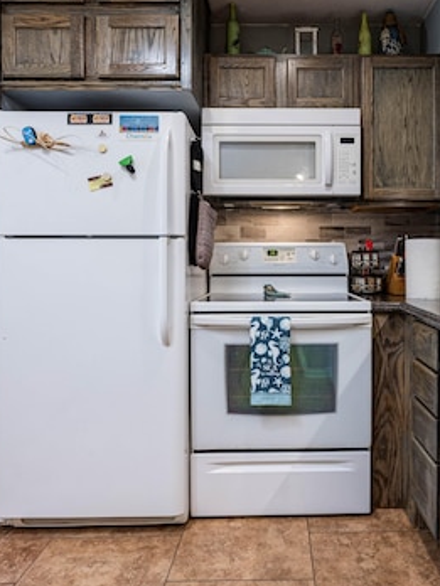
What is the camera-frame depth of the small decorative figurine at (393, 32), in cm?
271.1
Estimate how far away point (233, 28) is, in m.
2.697
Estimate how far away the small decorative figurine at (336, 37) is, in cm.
273.6
